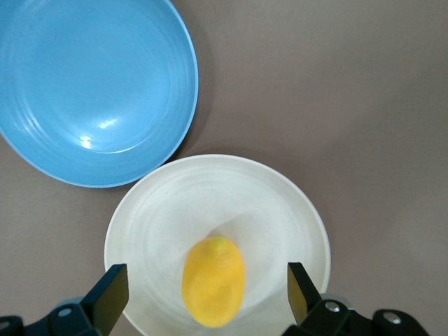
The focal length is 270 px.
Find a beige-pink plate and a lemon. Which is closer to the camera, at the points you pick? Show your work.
Beige-pink plate: at (280, 209), depth: about 26.5 cm
Lemon: at (213, 281), depth: about 23.2 cm
Compare the depths: 23.2 < 26.5
Closer: lemon
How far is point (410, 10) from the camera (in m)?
0.245
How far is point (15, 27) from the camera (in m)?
0.237
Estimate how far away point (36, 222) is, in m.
0.295
